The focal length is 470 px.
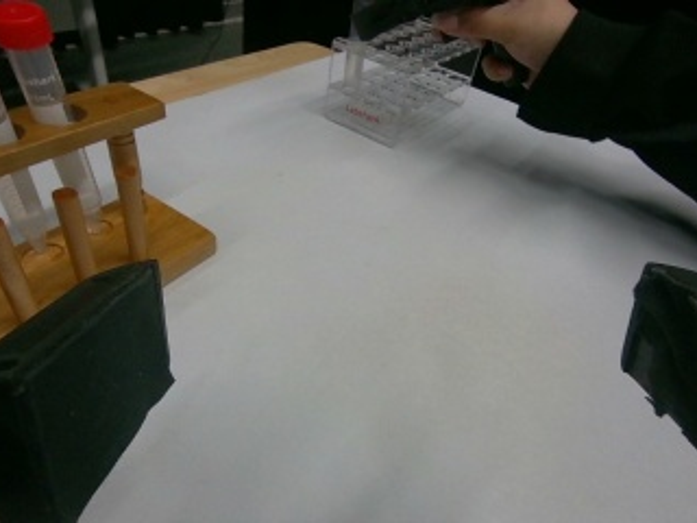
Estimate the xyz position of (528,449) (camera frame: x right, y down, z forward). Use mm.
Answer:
(84, 88, 220)

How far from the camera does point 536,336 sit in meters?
0.277

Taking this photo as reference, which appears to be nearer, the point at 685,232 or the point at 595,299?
the point at 595,299

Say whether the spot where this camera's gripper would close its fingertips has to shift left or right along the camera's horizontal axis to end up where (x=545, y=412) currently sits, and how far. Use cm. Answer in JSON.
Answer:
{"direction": "right", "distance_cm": 8.9}

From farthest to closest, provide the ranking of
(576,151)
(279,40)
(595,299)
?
(279,40)
(576,151)
(595,299)

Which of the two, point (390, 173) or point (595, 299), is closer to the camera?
point (595, 299)

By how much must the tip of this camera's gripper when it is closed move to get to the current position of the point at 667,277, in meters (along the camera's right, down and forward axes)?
(0.042, -0.005, -0.037)

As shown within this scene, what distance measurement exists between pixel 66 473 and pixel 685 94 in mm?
390

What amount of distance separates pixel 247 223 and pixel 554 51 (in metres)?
0.252

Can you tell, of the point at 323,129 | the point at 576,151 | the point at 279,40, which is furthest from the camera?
the point at 279,40

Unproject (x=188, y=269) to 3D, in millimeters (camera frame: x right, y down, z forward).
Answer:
(-93, 4, 275)

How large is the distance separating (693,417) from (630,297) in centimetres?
27.6

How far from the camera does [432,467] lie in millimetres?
208

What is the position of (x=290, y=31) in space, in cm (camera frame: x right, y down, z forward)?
(-17.7, -70.6, 145.2)

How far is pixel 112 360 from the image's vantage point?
72 millimetres

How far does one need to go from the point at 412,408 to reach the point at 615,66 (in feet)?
0.921

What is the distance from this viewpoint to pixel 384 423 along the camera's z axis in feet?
0.723

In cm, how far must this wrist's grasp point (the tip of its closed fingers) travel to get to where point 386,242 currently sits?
21.2

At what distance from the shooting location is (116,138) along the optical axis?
24.9 centimetres

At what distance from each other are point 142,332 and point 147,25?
2.541 m

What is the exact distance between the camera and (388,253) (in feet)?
1.037

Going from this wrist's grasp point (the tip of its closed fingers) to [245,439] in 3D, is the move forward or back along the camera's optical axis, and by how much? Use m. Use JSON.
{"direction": "forward", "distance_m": 0.092}

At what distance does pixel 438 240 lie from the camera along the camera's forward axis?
1.099ft

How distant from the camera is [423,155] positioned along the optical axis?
428 millimetres

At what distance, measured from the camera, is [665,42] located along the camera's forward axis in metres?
0.311

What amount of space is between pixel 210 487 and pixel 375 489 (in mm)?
67

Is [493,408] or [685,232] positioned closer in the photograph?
[493,408]
